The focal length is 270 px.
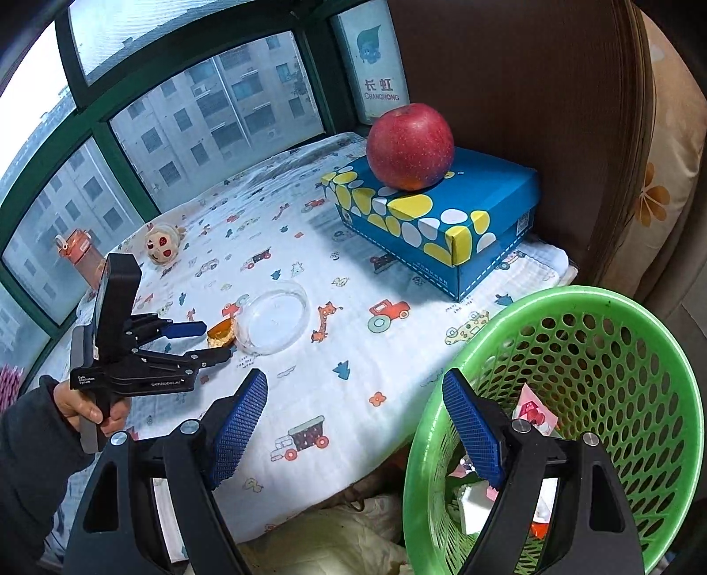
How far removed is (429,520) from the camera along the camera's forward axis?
107 mm

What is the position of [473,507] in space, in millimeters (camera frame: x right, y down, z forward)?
(130, 221, 208)

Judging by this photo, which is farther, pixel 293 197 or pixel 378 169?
pixel 293 197

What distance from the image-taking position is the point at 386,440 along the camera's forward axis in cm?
18.7

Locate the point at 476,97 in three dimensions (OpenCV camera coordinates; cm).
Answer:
(14.3, -23.5, 22.3)

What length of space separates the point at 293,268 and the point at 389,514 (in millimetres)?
490

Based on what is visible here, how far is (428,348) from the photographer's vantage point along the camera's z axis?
0.751ft

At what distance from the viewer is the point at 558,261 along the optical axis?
0.23 metres

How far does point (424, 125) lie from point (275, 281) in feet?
0.86

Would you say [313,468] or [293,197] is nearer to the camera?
[313,468]

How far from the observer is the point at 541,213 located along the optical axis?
0.25m

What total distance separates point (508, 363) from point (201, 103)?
0.84 meters

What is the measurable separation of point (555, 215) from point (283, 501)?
1.278 ft

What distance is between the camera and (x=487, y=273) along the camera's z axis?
0.26 meters

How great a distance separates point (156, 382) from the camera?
0.18 metres

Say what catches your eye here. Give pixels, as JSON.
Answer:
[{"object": "green basket", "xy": [587, 304]}]

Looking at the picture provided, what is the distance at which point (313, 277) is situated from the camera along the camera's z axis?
1.101 feet

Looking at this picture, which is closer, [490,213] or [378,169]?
[490,213]
